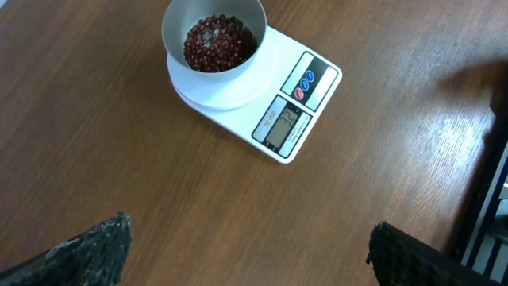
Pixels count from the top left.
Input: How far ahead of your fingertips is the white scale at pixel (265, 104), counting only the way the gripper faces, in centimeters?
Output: Approximately 25.5 centimeters.
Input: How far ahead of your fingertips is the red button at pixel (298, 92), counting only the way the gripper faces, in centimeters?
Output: Approximately 26.8 centimeters.
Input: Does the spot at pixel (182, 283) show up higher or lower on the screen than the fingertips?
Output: The spot at pixel (182, 283) is lower in the camera image.
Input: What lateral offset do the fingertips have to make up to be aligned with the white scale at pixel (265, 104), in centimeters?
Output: Best guess: 1.5 centimeters right.
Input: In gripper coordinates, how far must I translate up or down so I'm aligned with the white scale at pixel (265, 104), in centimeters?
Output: It's 3.1 centimeters down in the gripper's frame.
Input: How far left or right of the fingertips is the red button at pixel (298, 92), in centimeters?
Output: That's 5.9 centimeters right.
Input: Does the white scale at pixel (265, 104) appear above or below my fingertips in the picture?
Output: In the picture, the white scale at pixel (265, 104) is above the fingertips.
